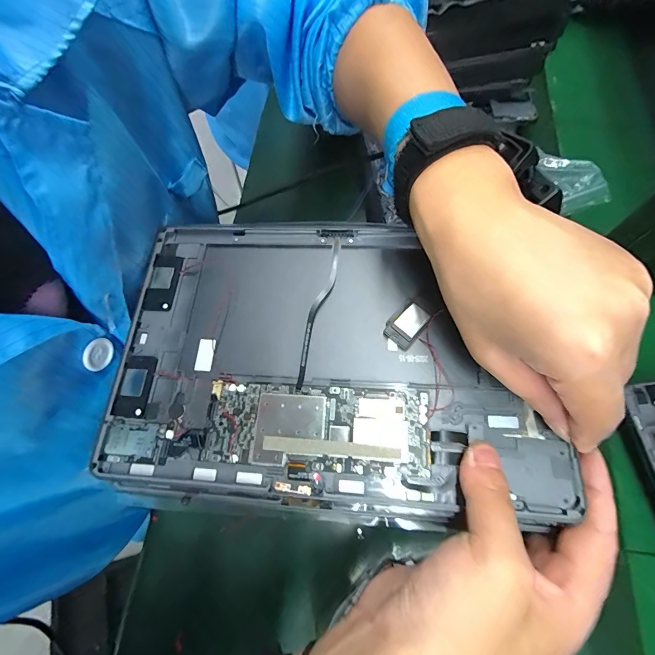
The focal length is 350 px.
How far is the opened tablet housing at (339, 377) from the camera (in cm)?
21.5
